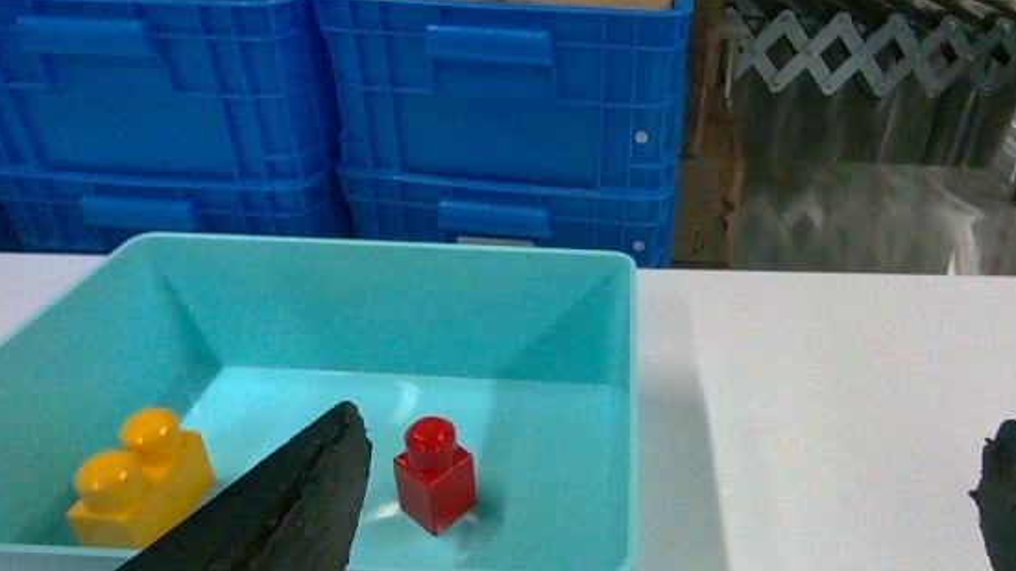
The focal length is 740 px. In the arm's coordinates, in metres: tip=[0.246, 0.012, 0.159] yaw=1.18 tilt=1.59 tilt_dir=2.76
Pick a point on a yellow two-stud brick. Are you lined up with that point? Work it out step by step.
Yellow two-stud brick: at (137, 477)
Where the gripper would land if lowered vertically: below the picture
Gap right in the picture ≈ -0.227 m
Gap up in the picture ≈ 0.179 m
Picture right, in the arm's axes = (cos(yaw), sin(yaw)) = (cos(1.18), sin(1.18)) = (0.381, 0.925)
Picture up, in the arm's axes = (-sin(yaw), cos(yaw)) = (-0.925, 0.381)
Move = gap right × picture right + gap up × picture up = -0.227 × (0.381, 0.925) + 0.179 × (-0.925, 0.381) = (-0.252, -0.142) m
New position = tip + move = (0.246, 0.012) + (-0.252, -0.142) = (-0.006, -0.130) m
Length of the move = √((-0.252)² + (-0.142)²) = 0.289 m
Lined up (within 0.02 m)? 0.289 ≥ 0.02, so no
